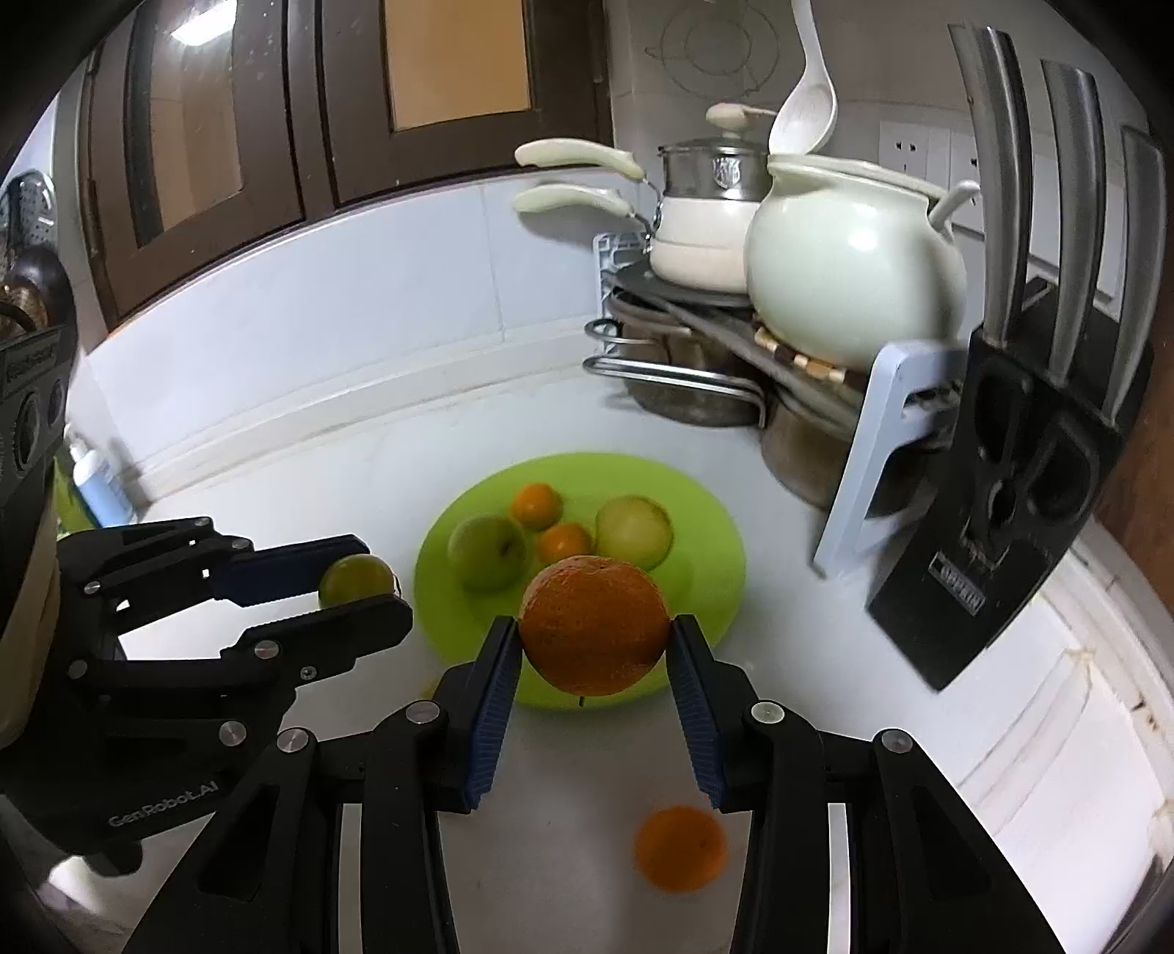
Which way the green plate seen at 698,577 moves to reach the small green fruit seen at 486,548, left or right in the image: left.
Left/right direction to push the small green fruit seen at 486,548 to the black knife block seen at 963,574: right.
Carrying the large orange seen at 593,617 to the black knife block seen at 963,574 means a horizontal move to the right in the frame.
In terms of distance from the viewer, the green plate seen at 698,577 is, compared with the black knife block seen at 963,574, farther.
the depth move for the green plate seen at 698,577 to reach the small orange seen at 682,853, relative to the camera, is closer
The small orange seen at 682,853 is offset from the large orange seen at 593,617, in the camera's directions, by 3.7cm right, 11.6cm down and 3.6cm forward.
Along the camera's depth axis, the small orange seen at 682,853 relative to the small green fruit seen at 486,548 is closer.
